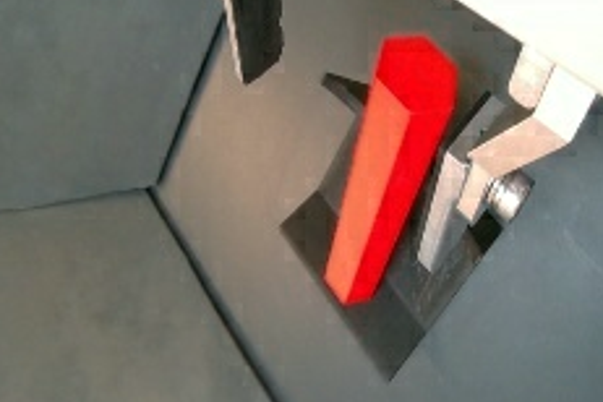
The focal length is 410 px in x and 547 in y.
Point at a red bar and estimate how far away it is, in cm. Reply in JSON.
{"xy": [413, 92], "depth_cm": 17.7}
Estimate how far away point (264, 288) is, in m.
0.38
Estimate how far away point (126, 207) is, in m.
0.45
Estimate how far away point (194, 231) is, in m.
0.42
